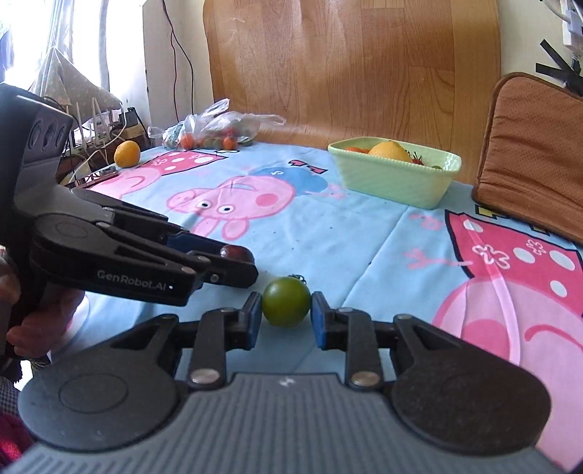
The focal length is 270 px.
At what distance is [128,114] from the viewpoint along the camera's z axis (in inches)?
27.04

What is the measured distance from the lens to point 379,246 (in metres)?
0.23

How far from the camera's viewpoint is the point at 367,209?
0.29m

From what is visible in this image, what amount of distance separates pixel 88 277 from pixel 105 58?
1.22 meters

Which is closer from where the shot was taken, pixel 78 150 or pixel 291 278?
pixel 291 278

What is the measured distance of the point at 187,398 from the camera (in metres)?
0.05

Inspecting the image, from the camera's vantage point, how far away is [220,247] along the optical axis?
197 mm

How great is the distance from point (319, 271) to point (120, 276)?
0.466ft

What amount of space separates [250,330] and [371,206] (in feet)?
0.78

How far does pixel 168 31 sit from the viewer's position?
637 mm

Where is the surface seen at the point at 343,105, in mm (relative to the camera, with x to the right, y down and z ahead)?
(123, -272, 517)

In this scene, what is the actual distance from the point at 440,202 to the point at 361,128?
285 millimetres

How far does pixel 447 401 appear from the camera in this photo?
4.2cm

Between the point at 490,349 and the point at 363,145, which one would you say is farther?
the point at 363,145

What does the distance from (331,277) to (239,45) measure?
67.9 centimetres

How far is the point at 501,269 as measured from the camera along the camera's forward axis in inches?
7.11

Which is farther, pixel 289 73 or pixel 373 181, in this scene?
pixel 289 73

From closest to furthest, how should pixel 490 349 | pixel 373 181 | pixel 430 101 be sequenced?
pixel 490 349 < pixel 373 181 < pixel 430 101

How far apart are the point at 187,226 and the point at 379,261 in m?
0.19

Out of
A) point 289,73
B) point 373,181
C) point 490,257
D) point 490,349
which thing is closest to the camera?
point 490,349

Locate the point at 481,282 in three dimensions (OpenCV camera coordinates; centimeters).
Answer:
(15.6, 3.7, 17.1)

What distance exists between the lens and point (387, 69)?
1.359 ft

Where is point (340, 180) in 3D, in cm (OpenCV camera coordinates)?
(7.7, -7.7, 37.1)
